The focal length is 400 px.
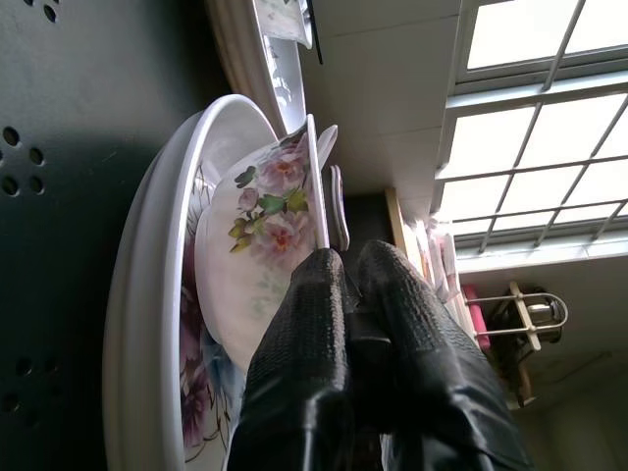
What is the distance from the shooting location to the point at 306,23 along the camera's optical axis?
316 mm

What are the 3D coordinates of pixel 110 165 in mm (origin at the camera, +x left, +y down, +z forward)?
(74, -24, 144)

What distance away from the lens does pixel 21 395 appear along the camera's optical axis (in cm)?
9.9

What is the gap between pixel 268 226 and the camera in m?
0.157

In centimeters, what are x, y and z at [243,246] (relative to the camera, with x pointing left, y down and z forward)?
(2.7, 0.6, 15.7)

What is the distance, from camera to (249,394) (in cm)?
6.3

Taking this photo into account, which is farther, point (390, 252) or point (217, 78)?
point (217, 78)

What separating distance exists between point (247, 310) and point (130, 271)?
0.214ft

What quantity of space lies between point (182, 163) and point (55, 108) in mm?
44

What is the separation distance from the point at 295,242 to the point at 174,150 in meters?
0.053

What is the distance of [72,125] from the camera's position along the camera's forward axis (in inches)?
5.03

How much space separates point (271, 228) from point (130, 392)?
0.260 feet

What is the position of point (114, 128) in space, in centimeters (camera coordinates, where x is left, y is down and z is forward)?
(7.6, -3.9, 15.0)

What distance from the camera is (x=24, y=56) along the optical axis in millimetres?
114

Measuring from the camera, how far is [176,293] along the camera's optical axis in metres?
0.099

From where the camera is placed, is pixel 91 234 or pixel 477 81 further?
pixel 477 81

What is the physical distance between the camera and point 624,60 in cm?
84.6

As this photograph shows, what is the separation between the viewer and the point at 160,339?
0.095 metres

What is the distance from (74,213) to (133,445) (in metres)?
0.072

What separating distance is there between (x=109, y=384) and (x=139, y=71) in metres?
0.138

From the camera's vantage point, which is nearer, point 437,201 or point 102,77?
point 102,77

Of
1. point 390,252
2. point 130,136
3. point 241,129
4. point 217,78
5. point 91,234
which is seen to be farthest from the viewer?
point 217,78

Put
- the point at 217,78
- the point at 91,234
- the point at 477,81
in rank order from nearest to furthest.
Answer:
the point at 91,234 < the point at 217,78 < the point at 477,81
